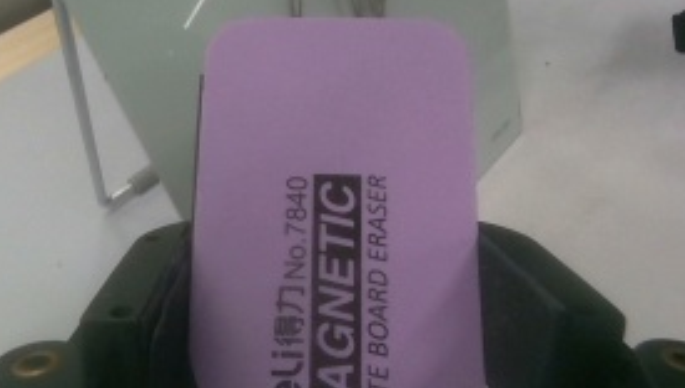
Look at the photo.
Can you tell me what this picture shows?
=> A purple magnetic board eraser is held up close between black gripper fingers, with a grey-green panel and a pale surface behind it.
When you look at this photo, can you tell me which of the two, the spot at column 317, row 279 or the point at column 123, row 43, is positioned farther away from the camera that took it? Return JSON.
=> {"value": "point at column 123, row 43"}
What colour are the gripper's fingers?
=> Black
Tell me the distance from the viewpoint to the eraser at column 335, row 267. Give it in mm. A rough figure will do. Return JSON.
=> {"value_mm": 81}
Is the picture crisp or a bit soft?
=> A bit soft and grainy
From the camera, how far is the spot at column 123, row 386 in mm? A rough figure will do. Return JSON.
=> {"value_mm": 63}
